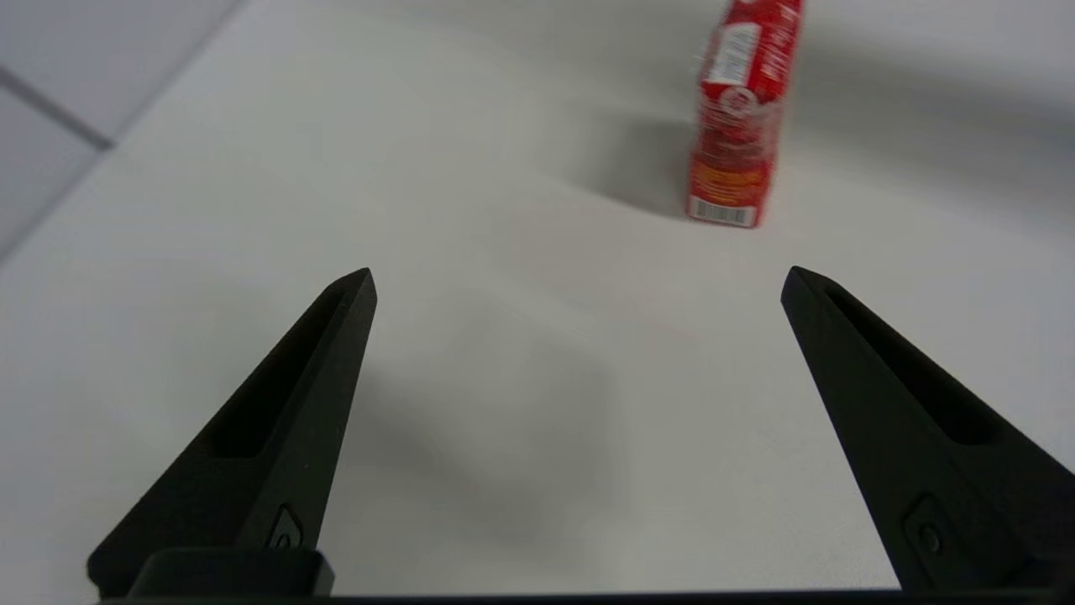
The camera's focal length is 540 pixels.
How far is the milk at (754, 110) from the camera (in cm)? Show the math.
Real span ≈ 3.1 cm
Edges: (699, 101), (784, 116)
Span in the image = √((784 - 699)² + (116 - 101)²) = 86 px
Depth = focal length × real span / span in the image = 540 × 3.1 / 86 = 19.5 cm
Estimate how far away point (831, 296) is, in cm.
11.0
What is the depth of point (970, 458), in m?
0.073
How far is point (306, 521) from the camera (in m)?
0.082
